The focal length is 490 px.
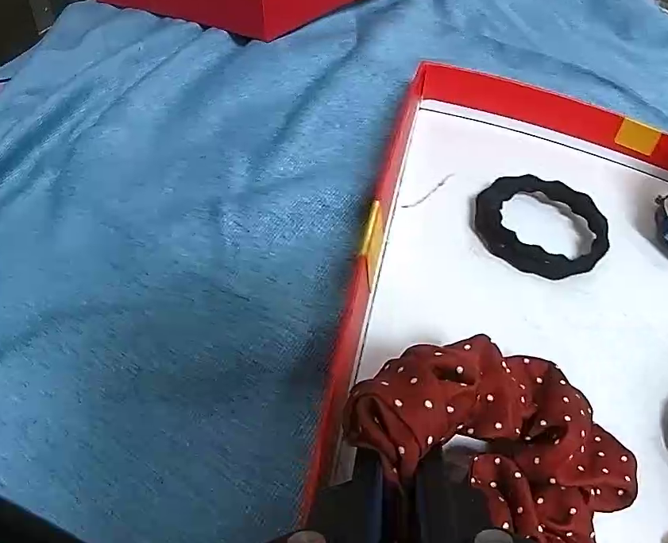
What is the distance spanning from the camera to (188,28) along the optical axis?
0.295m

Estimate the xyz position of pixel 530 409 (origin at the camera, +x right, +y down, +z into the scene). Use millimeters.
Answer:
(53, 37, 121)

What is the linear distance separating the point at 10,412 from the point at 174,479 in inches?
2.82

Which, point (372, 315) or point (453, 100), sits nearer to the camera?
point (372, 315)

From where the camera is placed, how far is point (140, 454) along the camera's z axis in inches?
5.52

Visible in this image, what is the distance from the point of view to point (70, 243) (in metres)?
0.189

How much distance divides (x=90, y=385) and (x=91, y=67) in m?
0.207

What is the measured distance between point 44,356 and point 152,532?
0.253ft

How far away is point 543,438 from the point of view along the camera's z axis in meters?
0.119

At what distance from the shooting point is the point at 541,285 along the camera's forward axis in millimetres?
180

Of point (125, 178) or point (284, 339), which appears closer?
point (284, 339)

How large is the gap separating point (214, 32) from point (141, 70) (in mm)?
56

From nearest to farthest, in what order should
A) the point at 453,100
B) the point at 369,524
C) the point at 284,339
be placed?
the point at 369,524 → the point at 284,339 → the point at 453,100

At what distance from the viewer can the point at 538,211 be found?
20.3 cm

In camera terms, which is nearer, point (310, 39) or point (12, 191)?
point (12, 191)

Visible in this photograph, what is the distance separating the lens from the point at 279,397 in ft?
0.498

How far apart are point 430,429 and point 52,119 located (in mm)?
251

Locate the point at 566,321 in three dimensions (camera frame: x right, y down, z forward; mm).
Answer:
(88, 18, 170)

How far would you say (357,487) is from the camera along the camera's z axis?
0.295 feet

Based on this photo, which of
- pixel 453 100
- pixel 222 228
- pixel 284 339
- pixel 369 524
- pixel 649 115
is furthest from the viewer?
pixel 649 115

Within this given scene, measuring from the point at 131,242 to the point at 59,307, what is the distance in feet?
0.130

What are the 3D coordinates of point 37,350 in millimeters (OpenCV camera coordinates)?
(-114, 26, 159)

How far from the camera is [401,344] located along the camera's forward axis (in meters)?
0.164
